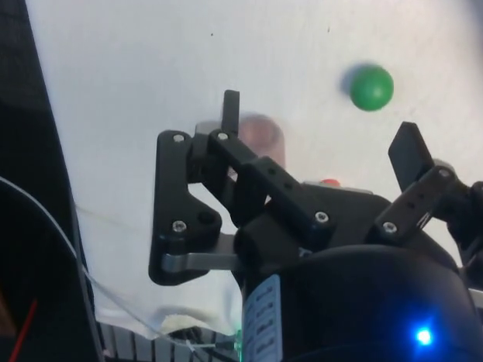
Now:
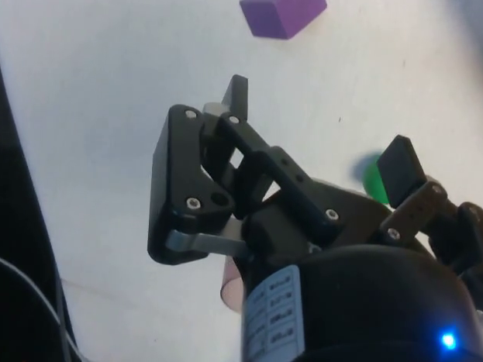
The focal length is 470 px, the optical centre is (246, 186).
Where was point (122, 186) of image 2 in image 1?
[129, 107]
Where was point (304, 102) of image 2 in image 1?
[293, 14]
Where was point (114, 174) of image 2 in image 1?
[122, 95]
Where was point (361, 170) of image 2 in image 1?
[349, 81]
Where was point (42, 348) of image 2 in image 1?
[56, 297]
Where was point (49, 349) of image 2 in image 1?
[63, 299]
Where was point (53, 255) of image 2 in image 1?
[67, 182]
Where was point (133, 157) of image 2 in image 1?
[139, 77]
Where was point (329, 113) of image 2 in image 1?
[317, 24]
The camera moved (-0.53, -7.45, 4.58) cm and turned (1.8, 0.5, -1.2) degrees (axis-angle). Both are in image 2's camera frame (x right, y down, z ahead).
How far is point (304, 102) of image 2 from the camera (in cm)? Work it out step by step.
Match in image 1: (293, 14)
Lens distortion: small
Without the rotation = (293, 14) rotated by (-1.8, -0.5, 1.2) degrees = (292, 32)
Parallax in y = 32 - 102 = -70 px
Pixels from centre = 32 - 186 = -154 px
Depth = (focal length × move down - pixels from centre × move ahead) / parallax = (470 × (-7.45) - (-154) × 4.58) / (-70) = (-3501.5 - (-705.32)) / (-70) = -2796.18 / (-70) = 39.9 cm
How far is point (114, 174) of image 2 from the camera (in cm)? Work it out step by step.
Match in image 1: (122, 95)
Lens distortion: small
Without the rotation = (122, 95) rotated by (-1.8, -0.5, 1.2) degrees = (120, 107)
Parallax in y = 107 - 174 = -67 px
Pixels from centre = 107 - 186 = -79 px
Depth = (focal length × move down - pixels from centre × move ahead) / parallax = (470 × (-7.45) - (-79) × 4.58) / (-67) = (-3501.5 - (-361.82)) / (-67) = -3139.68 / (-67) = 46.9 cm
